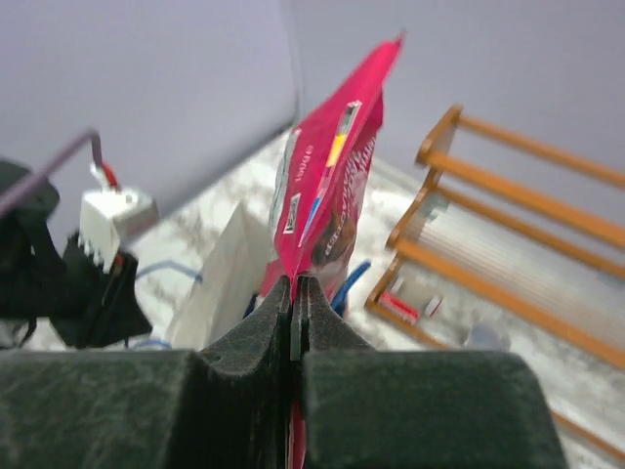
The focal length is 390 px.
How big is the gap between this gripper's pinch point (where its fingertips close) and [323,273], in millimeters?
13

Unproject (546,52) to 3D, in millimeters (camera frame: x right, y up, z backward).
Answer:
(298, 236, -488)

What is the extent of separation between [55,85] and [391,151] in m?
0.605

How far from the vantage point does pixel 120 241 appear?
0.323 m

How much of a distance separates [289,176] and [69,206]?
0.658 meters

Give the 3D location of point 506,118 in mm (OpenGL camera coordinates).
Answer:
(295, 180, -585)

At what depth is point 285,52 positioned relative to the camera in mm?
829

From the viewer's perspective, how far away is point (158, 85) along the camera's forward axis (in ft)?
2.175

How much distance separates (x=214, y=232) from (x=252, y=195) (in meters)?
0.115

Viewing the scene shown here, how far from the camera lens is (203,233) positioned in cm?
77.3

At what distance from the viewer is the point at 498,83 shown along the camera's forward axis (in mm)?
559

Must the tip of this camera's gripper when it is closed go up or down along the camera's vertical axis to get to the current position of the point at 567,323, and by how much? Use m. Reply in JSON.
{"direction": "down", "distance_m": 0.090}

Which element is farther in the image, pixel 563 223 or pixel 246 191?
pixel 246 191

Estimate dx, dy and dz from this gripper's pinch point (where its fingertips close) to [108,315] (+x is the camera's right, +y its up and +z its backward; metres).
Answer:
(-0.191, -0.057, -0.218)

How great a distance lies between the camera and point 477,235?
0.559 m

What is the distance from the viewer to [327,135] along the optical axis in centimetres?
14.7

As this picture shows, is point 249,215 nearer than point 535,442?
No

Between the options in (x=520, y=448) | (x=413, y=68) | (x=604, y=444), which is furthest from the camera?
(x=413, y=68)

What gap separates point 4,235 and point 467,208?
550 mm

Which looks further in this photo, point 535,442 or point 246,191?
point 246,191

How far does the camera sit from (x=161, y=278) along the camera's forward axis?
28.28 inches

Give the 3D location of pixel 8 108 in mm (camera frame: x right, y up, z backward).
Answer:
(-423, 176, -526)

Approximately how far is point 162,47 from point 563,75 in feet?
1.974

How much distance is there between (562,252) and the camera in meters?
0.529

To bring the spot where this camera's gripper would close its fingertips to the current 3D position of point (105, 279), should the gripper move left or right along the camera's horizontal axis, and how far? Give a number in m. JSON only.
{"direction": "left", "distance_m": 0.182}

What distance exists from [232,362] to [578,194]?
66.6 cm

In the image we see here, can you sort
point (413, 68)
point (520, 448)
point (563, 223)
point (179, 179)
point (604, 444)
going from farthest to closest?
point (179, 179)
point (413, 68)
point (604, 444)
point (563, 223)
point (520, 448)
